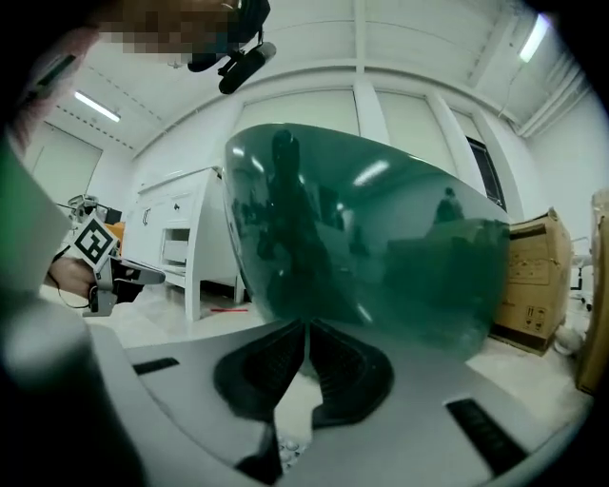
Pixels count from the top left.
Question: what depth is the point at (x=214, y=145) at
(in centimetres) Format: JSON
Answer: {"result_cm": 146.3}

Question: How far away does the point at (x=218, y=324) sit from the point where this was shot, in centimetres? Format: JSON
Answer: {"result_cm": 54.0}

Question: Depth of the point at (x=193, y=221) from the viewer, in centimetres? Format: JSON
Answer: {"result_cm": 56.8}

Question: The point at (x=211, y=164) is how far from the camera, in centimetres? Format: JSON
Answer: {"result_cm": 61.3}

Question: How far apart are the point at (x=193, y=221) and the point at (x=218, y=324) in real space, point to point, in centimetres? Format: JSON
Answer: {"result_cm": 49.1}

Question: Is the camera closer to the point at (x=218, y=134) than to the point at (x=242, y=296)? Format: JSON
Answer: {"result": false}

